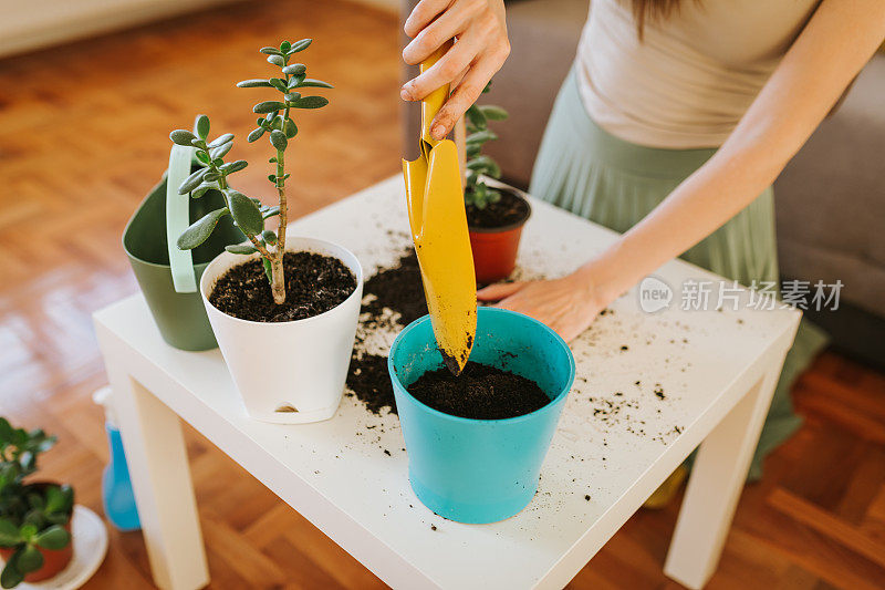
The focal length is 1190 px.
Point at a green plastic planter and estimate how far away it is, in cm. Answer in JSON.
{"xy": [158, 270], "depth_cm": 107.4}
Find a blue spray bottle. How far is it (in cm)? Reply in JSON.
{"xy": [116, 472], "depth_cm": 155.9}
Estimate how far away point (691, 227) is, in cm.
121.8
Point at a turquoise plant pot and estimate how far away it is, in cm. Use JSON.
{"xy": [480, 445], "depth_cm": 92.9}
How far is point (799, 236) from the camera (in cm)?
192.6
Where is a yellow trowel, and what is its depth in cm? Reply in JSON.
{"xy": [443, 235], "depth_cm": 94.7}
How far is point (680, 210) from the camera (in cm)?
121.5
